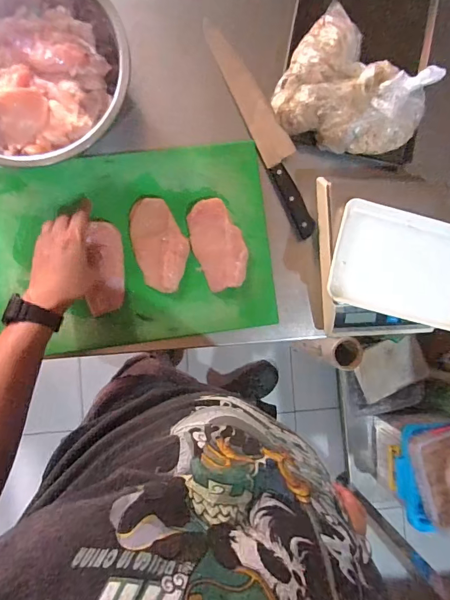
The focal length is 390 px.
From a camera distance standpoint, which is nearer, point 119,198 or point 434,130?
point 119,198

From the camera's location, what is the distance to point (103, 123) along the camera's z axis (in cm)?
51.7

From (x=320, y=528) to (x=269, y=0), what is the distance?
2.407ft

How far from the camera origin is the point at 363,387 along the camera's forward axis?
50.68 inches

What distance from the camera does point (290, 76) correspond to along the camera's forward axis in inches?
23.50

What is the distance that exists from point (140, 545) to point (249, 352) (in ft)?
4.049

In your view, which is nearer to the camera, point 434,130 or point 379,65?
point 379,65

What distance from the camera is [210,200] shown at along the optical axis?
1.962 ft

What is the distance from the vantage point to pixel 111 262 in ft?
1.911

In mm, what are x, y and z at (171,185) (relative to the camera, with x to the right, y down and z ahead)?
(-87, -185, 620)

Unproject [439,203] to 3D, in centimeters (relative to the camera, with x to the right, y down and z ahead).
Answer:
(43.2, -19.6, 80.3)

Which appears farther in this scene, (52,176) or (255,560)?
(52,176)

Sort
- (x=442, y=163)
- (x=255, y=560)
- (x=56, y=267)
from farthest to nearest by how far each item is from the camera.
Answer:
(x=442, y=163) → (x=56, y=267) → (x=255, y=560)

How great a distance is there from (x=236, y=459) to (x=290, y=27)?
658 mm

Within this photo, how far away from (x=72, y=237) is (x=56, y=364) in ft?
3.163

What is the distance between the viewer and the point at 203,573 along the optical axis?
236 mm

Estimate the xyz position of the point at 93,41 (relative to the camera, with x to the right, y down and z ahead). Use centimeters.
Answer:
(-20.6, -40.3, 58.3)

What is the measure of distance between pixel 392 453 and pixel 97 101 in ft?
4.030

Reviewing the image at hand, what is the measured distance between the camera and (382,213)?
56.4 cm

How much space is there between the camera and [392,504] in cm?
126.7

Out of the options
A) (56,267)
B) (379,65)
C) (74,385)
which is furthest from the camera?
(74,385)

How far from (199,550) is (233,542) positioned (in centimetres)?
3.1

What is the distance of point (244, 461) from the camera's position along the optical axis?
341 mm
